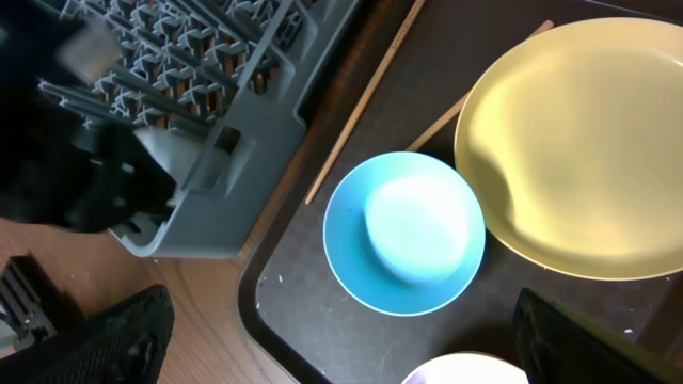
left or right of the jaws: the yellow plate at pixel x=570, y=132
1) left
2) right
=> 2
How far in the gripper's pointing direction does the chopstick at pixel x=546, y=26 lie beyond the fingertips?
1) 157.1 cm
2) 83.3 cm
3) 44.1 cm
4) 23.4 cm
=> 4
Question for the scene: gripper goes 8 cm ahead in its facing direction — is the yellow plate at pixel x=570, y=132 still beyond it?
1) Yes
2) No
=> 1
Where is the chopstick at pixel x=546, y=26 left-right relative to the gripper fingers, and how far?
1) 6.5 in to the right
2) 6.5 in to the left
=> 1
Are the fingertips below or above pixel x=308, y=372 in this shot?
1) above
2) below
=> 1
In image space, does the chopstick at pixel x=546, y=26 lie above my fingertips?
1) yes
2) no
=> 1
